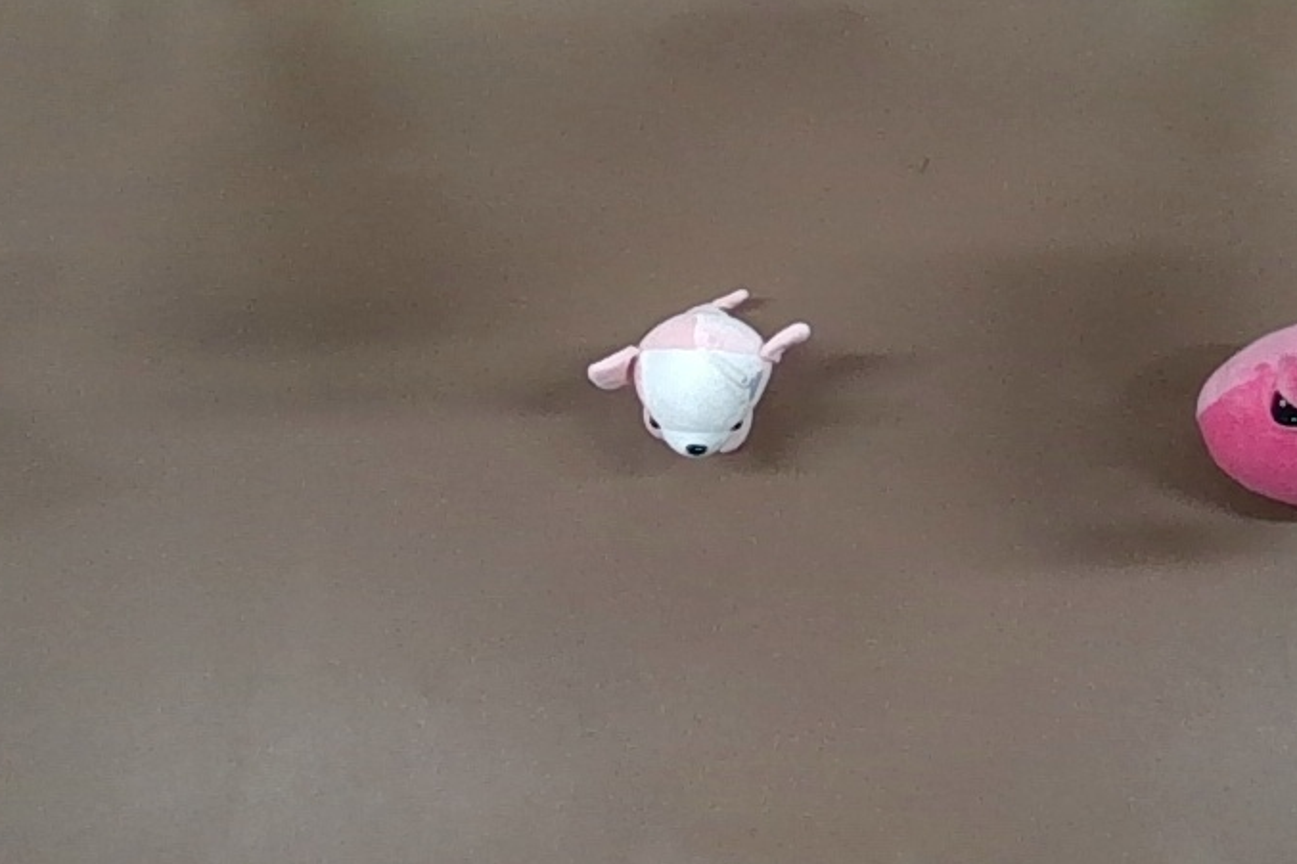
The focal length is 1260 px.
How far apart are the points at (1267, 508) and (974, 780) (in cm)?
33.8
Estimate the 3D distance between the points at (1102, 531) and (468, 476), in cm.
54.7
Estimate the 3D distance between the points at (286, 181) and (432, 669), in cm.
48.8
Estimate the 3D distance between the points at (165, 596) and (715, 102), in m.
0.656
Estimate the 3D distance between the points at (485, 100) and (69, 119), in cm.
40.5
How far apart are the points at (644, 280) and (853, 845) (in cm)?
51.3
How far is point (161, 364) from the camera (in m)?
1.139
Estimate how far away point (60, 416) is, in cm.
112.2
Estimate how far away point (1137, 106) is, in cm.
121.1
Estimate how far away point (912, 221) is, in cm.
117.8
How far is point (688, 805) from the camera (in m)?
0.997
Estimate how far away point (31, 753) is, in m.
1.021
